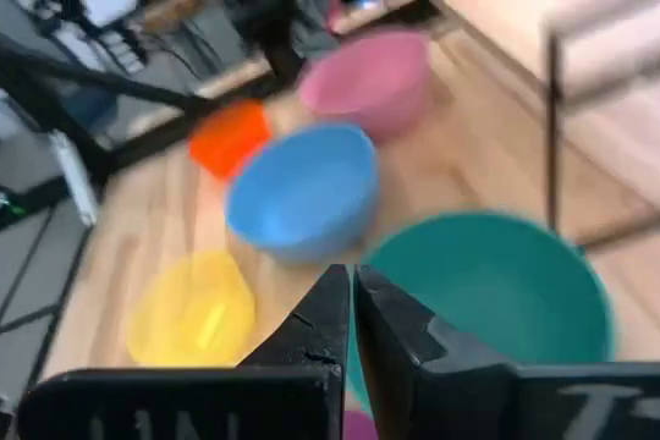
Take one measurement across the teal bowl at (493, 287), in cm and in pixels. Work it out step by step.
Actual size ≈ 13.0 cm
Opposite edges: (409, 227), (613, 341)
Size in pixels = sqrt((613 - 409)^2 + (341 - 227)^2) = 234 px
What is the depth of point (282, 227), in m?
0.41
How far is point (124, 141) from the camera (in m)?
0.71
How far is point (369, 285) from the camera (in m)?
0.09
